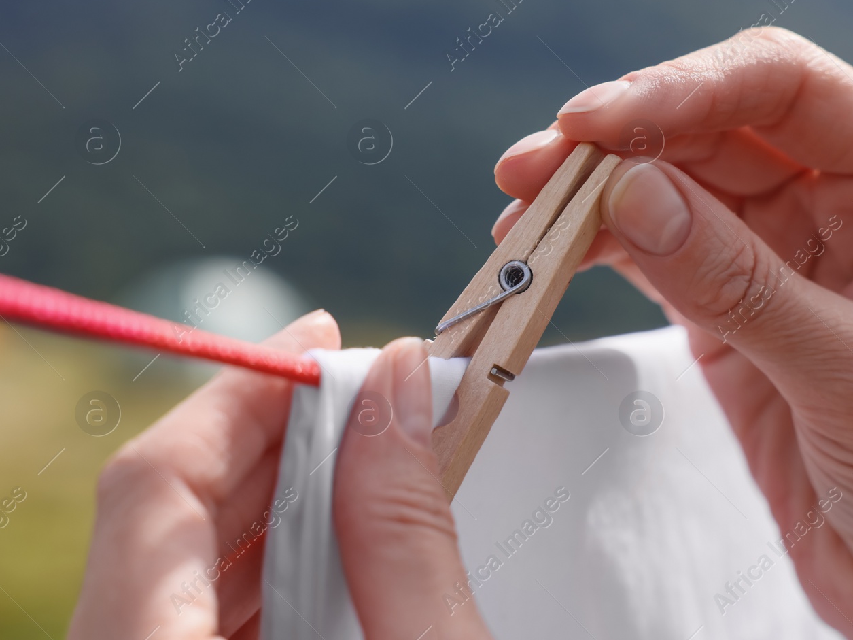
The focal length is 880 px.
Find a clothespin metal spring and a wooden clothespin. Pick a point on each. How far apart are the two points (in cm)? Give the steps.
Clothespin metal spring: at (509, 286), depth ≈ 15.8 cm
Wooden clothespin: at (514, 303), depth ≈ 15.6 cm
Gap across the image ≈ 0.3 cm
Depth gap = 15.8 − 15.6 = 0.2 cm
Distance = √(gap across the image² + depth gap²) = √(0.3² + 0.2²) = 0.4 cm
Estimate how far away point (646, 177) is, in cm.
17.1
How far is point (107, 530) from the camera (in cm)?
12.9
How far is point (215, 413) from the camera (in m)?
0.138
